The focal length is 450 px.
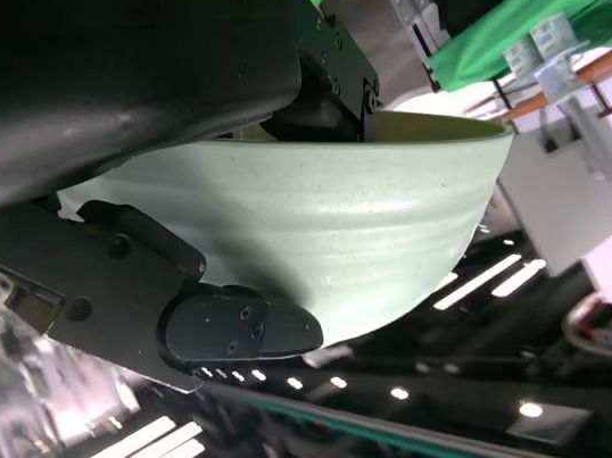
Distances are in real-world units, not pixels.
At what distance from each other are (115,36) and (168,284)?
0.063 metres

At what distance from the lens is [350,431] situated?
15.554 ft

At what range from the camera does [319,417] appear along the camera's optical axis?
5.196 meters

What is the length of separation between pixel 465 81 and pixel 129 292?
0.821 meters

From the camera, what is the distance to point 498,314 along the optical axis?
5257 millimetres

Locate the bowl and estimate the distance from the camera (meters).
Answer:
(361,232), 0.150 meters

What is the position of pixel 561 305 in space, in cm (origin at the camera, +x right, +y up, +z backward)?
(276.4, -82.5, -476.0)

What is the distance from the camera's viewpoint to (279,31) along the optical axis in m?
0.100

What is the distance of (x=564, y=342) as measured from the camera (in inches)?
165.38

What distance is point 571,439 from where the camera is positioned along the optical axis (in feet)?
10.573

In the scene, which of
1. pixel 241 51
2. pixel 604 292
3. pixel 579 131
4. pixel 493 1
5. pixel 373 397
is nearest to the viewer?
pixel 241 51

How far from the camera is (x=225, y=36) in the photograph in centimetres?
8.8

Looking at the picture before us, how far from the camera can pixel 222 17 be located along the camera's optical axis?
0.285 feet

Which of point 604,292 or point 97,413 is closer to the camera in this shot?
point 97,413

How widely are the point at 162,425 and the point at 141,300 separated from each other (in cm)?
640.3

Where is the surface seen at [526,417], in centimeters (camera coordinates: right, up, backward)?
(182.1, -156.3, -364.7)

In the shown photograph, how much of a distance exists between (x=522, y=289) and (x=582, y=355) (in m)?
1.550

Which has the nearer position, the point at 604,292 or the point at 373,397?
the point at 604,292
